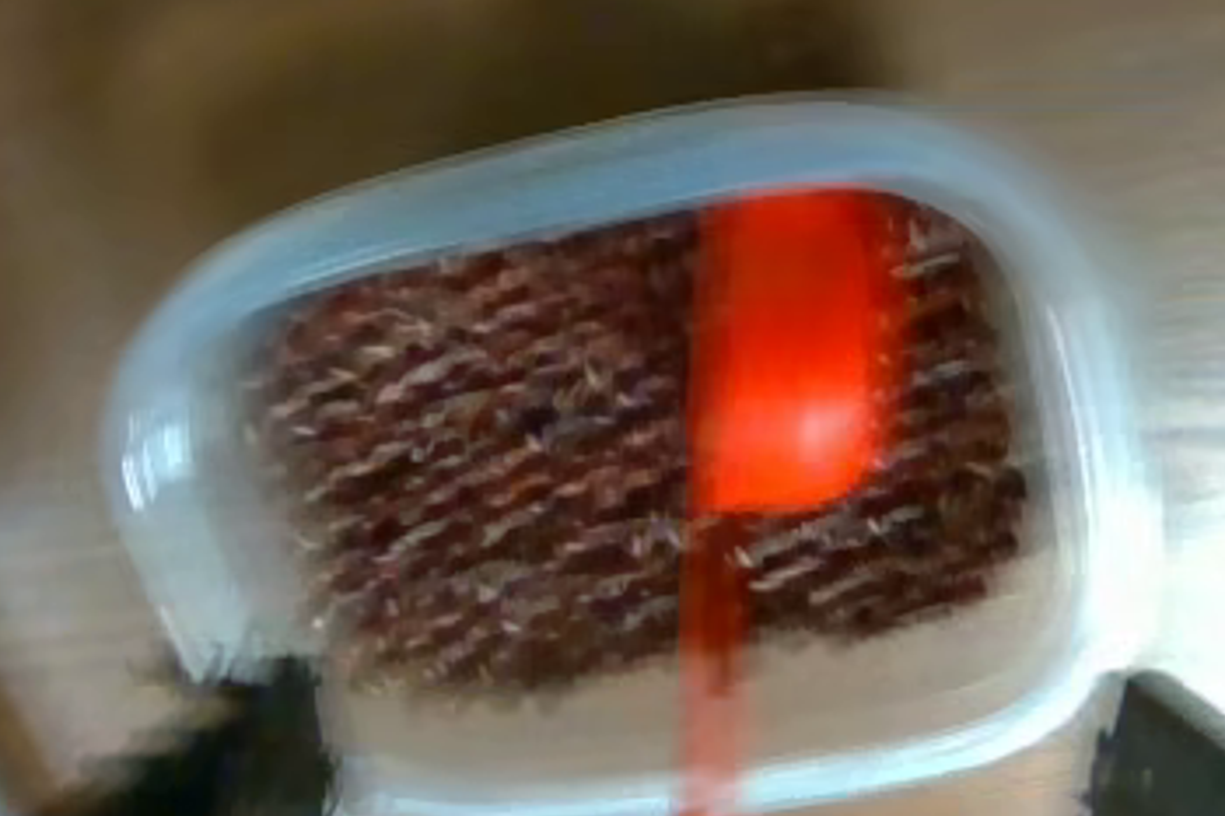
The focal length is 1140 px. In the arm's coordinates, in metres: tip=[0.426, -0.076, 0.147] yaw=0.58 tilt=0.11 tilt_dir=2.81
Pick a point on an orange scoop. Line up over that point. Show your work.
Orange scoop: pixel (792, 358)
Going straight down, the gripper lands at: (770, 315)
Error right in the image ≈ 0.004 m
Error up in the image ≈ -0.008 m
Image right, in the arm's axes = (cos(yaw), sin(yaw)) = (cos(0.58), sin(0.58)) = (0.836, 0.548)
Image up, in the arm's axes = (-sin(yaw), cos(yaw)) = (-0.548, 0.836)
Move = error right × image right + error up × image up = 0.004 × (0.836, 0.548) + (-0.008) × (-0.548, 0.836) = (0.008, -0.004) m
New position = tip + move = (0.426, -0.076) + (0.008, -0.004) = (0.434, -0.080) m
Length of the move = √(0.008² + (-0.004)²) = 0.009 m
Already lined up (within 0.02 m)? 0.009 < 0.02, so yes
